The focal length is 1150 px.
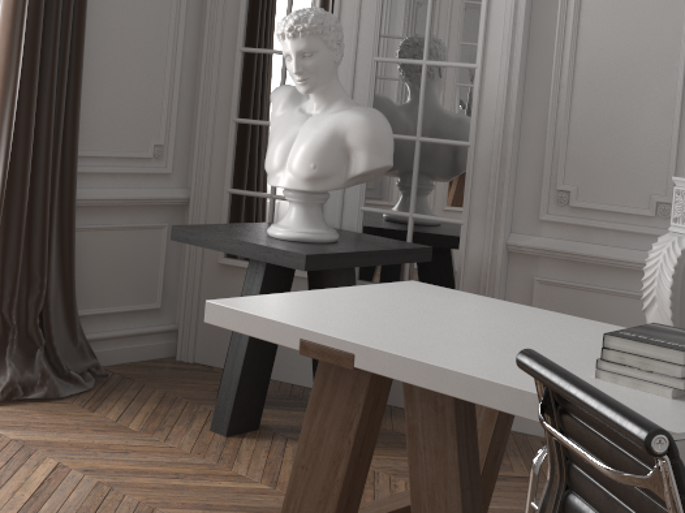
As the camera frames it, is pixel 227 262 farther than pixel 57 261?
Yes

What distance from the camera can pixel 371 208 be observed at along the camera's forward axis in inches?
200

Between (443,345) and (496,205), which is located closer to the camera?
(443,345)

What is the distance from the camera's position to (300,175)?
14.6 feet

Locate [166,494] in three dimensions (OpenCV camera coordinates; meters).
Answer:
(-0.57, 0.76, 3.82)

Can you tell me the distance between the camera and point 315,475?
2987 mm

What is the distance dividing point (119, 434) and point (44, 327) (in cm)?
73

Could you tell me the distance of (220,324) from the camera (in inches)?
121

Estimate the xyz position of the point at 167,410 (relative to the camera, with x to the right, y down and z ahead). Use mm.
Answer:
(-708, 616, 4748)

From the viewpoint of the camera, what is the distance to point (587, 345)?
2.99 meters

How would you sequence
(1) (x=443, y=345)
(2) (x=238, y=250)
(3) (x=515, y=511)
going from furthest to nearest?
(2) (x=238, y=250)
(3) (x=515, y=511)
(1) (x=443, y=345)

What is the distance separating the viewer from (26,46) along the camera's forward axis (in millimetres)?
4645

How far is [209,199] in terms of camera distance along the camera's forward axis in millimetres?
5473

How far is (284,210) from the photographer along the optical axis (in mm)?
5298

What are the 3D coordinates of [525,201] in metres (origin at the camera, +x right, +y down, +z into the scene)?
(0.77, -0.23, 4.85)

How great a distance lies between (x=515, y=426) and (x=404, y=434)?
0.51 m

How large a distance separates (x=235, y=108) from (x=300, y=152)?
3.34 feet

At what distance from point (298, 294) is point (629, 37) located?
2.06 metres

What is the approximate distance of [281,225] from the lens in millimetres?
4543

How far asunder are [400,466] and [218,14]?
230cm

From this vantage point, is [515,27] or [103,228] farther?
[103,228]

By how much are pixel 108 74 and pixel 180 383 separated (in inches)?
55.7

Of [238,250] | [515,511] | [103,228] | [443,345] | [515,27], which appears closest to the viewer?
[443,345]
